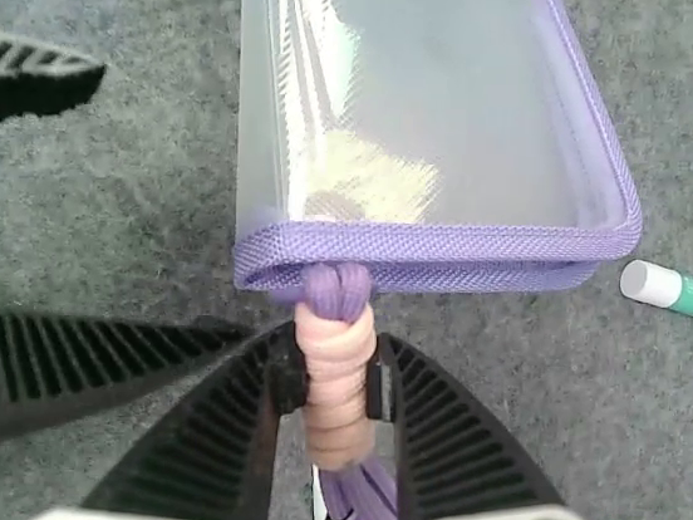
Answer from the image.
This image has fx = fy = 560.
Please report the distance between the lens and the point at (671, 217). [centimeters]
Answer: 28.1 cm
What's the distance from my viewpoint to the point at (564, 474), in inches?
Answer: 11.1 in
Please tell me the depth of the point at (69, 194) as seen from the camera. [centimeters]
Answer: 24.1 cm
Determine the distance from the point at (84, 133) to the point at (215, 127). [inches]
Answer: 2.1 in
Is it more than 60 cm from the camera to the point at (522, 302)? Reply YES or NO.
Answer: NO
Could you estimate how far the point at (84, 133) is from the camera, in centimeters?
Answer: 24.0 cm
